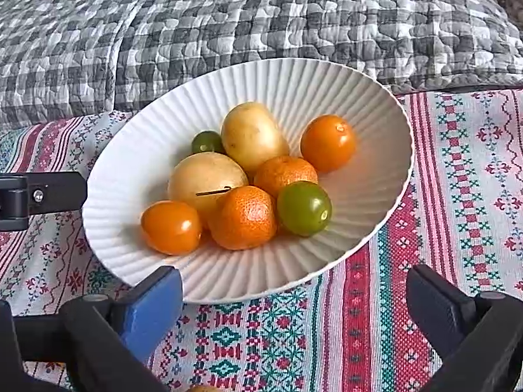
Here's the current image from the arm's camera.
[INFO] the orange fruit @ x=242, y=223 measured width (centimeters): 3.6
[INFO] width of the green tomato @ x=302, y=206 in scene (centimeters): 2.7
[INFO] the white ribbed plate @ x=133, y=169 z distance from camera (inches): 12.4
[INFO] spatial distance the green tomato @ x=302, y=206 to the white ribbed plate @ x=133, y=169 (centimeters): 13.8
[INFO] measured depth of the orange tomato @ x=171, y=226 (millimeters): 250
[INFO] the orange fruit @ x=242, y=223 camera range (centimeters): 24.4
